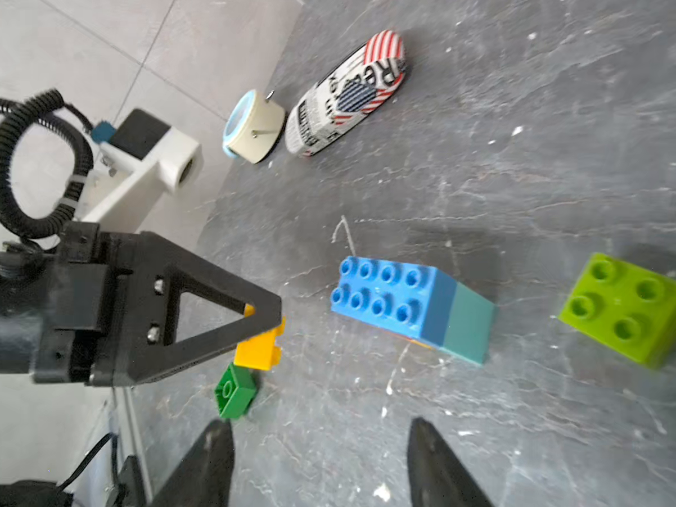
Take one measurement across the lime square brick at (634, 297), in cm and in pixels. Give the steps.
Real size ≈ 3.1 cm
Opposite edges: (609, 346), (649, 270)
Size in pixels = √((649 - 609)² + (346 - 270)²) = 86 px
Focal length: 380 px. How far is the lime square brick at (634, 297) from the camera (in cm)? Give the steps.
Distance from the camera = focal length × real size / size in pixels = 380 × 3.1 / 86 = 13.7 cm
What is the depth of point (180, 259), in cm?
18.7
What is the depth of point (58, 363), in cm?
15.2
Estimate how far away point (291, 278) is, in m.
0.363
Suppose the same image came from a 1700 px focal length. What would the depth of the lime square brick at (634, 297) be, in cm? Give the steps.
Distance from the camera = focal length × real size / size in pixels = 1700 × 3.1 / 86 = 61.3 cm
